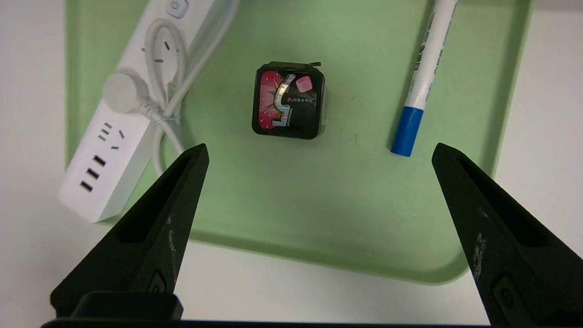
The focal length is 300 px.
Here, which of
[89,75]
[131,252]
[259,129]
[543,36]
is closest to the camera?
[131,252]

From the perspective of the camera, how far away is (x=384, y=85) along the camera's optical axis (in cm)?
24.8

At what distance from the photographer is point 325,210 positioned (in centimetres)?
26.4

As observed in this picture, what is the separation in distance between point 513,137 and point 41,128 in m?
0.443

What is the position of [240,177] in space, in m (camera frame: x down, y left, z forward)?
(0.009, 0.049, 0.273)

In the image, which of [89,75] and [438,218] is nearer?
[438,218]

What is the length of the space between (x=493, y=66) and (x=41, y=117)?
0.425 metres

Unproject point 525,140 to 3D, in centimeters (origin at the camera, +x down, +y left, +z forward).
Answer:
(-2.2, -18.7, 23.7)

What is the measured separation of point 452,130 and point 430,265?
0.382 ft

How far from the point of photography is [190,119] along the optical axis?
10.84 inches

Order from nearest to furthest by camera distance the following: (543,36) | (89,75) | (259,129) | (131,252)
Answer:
(131,252)
(259,129)
(543,36)
(89,75)

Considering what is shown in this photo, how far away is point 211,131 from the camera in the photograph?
27.3 centimetres

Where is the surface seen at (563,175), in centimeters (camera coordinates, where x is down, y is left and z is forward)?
(0.6, -21.5, 23.5)

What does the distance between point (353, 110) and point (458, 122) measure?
86mm

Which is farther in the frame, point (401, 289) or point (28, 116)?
point (28, 116)

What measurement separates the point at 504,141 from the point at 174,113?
27.4 centimetres

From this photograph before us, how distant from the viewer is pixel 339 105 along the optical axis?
255 mm

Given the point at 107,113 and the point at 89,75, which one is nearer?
the point at 107,113

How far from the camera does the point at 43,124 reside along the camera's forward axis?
0.991ft

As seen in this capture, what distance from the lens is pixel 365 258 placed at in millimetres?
263

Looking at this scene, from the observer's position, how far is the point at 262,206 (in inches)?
10.71

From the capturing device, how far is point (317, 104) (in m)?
0.170

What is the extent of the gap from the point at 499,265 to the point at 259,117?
5.28 inches
